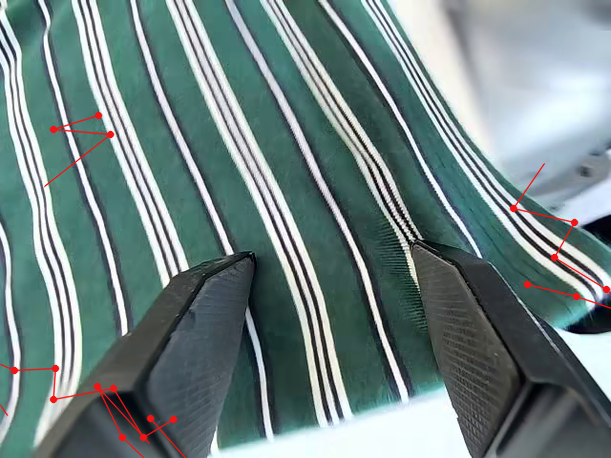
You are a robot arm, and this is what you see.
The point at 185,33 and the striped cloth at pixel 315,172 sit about 0.08 metres from each other.
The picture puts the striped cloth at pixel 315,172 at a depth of 0.11 metres.
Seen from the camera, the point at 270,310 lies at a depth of 0.10 metres.
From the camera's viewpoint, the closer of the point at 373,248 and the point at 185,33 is the point at 373,248.
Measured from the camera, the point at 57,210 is 0.12 metres away.
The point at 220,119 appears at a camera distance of 0.11 metres.
